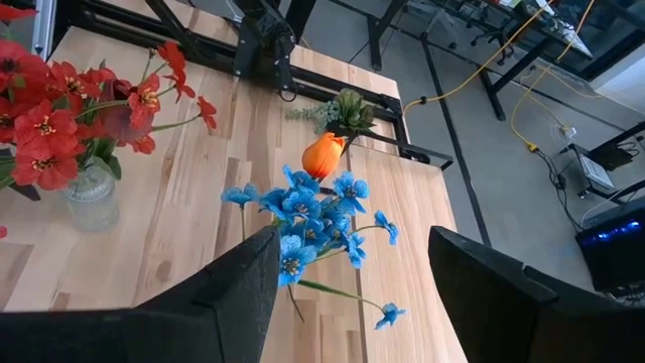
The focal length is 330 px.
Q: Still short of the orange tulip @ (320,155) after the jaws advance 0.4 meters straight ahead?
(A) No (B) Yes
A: A
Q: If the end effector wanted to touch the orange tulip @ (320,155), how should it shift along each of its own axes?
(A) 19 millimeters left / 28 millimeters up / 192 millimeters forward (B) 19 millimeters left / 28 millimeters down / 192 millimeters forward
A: B
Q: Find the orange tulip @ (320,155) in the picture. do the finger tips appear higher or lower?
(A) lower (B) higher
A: A
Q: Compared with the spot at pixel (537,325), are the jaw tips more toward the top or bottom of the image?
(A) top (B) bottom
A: A
